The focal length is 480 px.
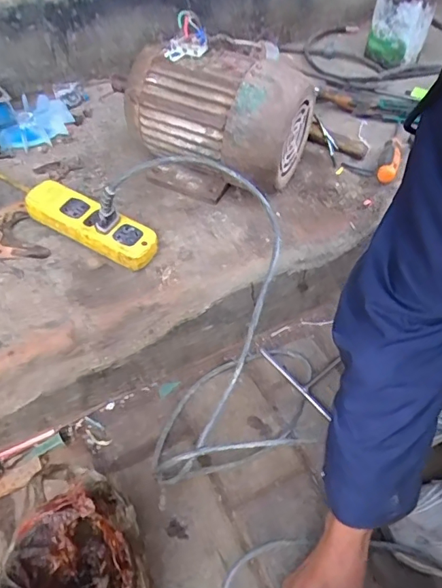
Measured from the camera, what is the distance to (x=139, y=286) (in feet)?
2.09

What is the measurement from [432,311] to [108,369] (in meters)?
0.42

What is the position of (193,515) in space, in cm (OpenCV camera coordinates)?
(-3.5, 28.1, 60.6)

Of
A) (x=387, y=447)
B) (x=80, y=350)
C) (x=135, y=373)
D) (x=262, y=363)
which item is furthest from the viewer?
(x=262, y=363)

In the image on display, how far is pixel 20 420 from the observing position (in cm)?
60.7

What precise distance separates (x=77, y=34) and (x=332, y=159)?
0.49 m

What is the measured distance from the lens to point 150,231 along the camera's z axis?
2.095 ft

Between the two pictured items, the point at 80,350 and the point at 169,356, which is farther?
the point at 169,356

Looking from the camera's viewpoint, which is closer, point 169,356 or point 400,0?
point 169,356

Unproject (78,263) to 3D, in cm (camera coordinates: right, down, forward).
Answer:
(-19.1, -4.1, 64.2)

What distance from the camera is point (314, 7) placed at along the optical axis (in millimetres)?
1028

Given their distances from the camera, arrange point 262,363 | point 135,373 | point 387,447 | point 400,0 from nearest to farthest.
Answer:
point 387,447 < point 135,373 < point 262,363 < point 400,0

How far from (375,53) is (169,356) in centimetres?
79.5

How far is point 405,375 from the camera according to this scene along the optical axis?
0.39 metres

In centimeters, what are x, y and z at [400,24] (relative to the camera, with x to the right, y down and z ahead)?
(35.3, -53.0, 93.6)

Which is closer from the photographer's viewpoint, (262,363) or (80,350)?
(80,350)

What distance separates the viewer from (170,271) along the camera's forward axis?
646 millimetres

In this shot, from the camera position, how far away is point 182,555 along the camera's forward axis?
574mm

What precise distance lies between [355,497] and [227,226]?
1.325 feet

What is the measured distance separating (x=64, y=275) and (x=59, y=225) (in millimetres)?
69

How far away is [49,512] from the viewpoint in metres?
0.45

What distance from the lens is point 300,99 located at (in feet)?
2.05

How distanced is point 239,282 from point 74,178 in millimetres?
316
